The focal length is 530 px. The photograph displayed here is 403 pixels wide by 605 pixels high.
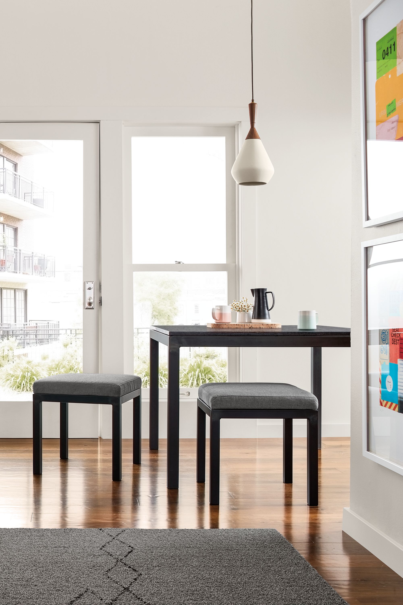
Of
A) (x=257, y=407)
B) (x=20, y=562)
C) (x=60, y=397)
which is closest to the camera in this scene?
(x=20, y=562)

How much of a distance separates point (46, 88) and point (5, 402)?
2.22 meters

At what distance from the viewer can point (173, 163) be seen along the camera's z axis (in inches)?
151

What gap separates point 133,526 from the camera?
2.07 metres

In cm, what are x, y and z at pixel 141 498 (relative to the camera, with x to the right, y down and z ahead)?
(-27, 89, 240)

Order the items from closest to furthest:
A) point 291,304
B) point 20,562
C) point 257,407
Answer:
point 20,562, point 257,407, point 291,304

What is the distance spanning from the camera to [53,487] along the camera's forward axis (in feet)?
8.34

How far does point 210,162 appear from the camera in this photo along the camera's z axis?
3854 millimetres

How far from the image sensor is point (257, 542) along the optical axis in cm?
191

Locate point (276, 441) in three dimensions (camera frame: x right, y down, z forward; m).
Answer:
(0.51, 0.95, 3.60)

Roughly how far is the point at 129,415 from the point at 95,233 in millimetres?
1305

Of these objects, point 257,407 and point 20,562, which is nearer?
point 20,562

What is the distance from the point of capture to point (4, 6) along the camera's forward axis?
3680 mm

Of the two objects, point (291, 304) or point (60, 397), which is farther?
point (291, 304)

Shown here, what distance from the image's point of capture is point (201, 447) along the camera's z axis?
2.66m

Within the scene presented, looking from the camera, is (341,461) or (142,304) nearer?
(341,461)

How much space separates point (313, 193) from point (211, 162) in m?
0.77

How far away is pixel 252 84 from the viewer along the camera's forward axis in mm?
2727

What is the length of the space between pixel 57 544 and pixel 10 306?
222 cm

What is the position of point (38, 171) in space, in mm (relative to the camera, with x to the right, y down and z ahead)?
(-1164, -938, 3775)

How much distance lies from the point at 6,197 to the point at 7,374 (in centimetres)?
125

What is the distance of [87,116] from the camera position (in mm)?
3699

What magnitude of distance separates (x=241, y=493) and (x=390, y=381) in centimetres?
106
